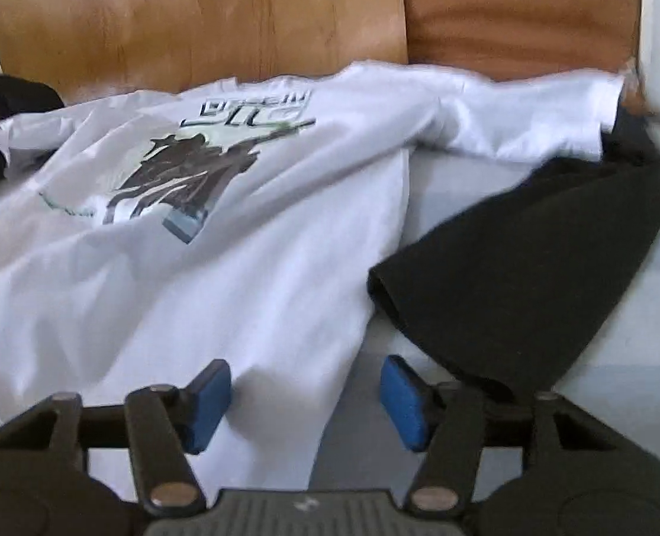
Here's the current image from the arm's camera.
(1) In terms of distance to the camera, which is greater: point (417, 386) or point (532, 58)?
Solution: Point (532, 58).
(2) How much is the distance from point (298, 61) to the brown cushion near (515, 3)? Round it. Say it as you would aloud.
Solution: Thirty-three centimetres.
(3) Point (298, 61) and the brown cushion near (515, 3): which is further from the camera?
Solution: Point (298, 61).
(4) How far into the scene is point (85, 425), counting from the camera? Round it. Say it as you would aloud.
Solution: Eight centimetres.
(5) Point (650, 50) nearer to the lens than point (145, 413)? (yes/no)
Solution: No.
